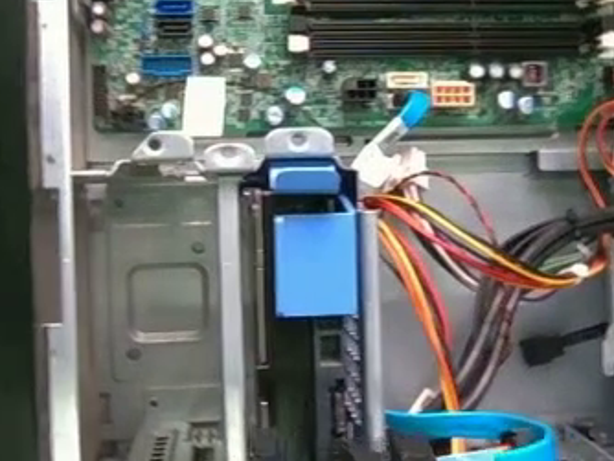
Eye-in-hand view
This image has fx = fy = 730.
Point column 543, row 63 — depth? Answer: Somewhere near 13.1 in.
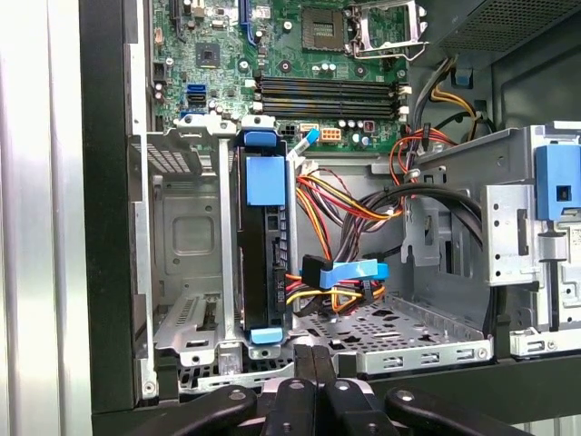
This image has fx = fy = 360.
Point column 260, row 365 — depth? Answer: Somewhere near 7.5 in.
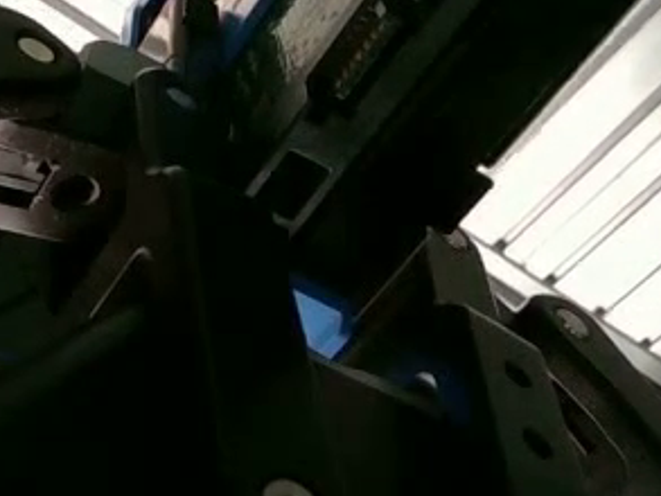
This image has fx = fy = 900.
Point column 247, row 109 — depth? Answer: Somewhere near 5.3 in.
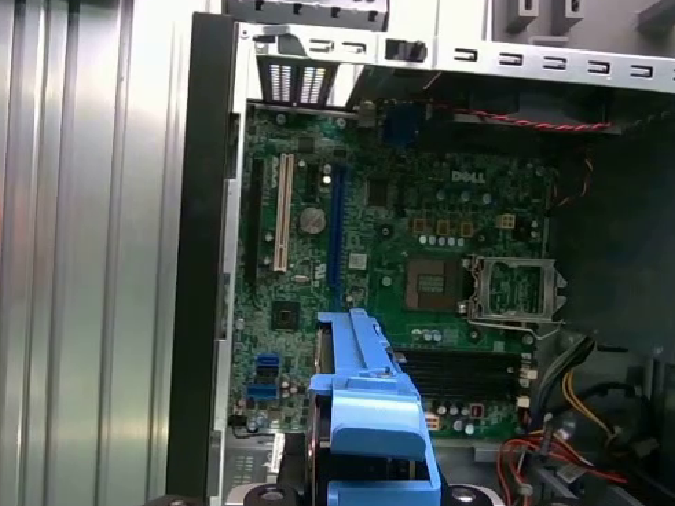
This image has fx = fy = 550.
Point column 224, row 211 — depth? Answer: Somewhere near 9.9 in.
